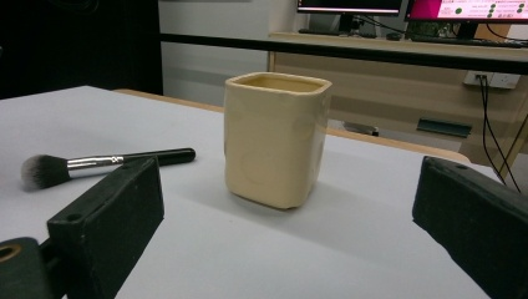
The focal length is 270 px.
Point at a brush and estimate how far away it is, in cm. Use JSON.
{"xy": [46, 170], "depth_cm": 25.5}
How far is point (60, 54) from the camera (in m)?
1.14
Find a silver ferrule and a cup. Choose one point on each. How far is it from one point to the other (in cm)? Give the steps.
Silver ferrule: pixel (90, 162), depth ~ 27.7 cm
Cup: pixel (275, 102), depth ~ 20.3 cm
Difference in the image plane ~ 19.4 cm
Depth difference = 27.7 - 20.3 = 7.4 cm
Distance = sqrt(difference in the image plane**2 + depth difference**2) = sqrt(19.4**2 + 7.4**2) = 20.8 cm
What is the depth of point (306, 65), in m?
1.43
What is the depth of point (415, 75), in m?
1.23
